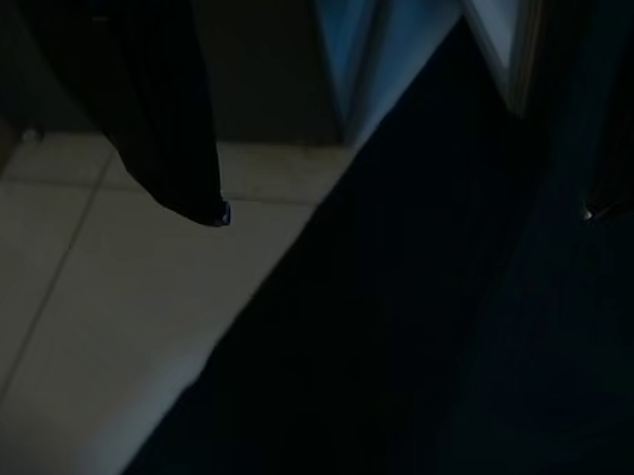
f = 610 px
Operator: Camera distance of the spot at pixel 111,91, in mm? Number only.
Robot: 79
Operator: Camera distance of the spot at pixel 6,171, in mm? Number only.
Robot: 1011
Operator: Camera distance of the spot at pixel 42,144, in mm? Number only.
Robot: 1025
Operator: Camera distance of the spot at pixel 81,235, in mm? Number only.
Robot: 919
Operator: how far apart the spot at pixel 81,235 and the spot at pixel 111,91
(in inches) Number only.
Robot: 35.4
